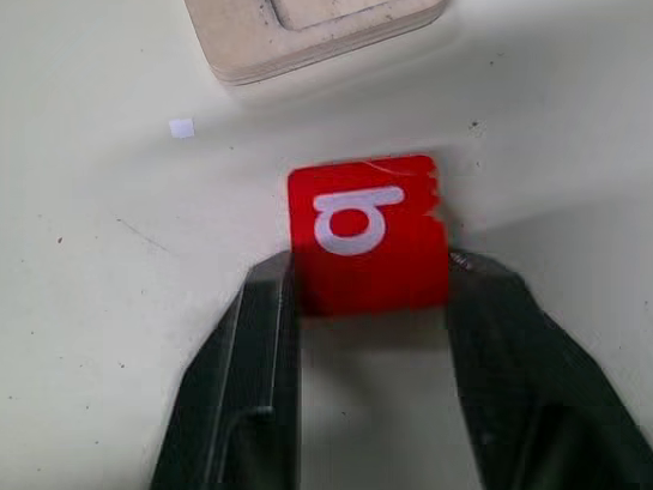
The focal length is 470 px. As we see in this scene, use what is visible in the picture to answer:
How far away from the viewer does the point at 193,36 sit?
0.124m

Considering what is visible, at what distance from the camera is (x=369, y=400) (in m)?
0.099

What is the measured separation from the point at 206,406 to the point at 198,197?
6.8cm

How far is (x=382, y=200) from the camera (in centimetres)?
9.3

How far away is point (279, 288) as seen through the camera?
77 millimetres

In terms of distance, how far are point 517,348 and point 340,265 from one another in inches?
1.46

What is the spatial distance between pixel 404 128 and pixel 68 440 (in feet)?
0.360

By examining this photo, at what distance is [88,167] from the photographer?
120 millimetres

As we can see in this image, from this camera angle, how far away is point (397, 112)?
121 millimetres

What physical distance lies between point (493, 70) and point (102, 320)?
0.386 feet

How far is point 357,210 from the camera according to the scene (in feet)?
0.306

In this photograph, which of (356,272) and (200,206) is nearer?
(356,272)

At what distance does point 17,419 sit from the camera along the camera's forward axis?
10.9 cm

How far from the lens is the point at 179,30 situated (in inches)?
4.89

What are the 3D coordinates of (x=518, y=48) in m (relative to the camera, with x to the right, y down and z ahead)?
(0.051, -0.053, 0.124)

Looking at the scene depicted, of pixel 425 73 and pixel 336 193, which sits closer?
pixel 336 193

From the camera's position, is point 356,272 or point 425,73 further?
point 425,73

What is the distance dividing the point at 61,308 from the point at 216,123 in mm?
59

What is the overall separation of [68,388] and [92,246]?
34 millimetres

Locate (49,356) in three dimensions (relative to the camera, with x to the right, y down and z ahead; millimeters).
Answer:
(-66, 27, 112)

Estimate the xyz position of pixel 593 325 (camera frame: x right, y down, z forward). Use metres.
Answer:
(0.062, 0.019, 0.109)
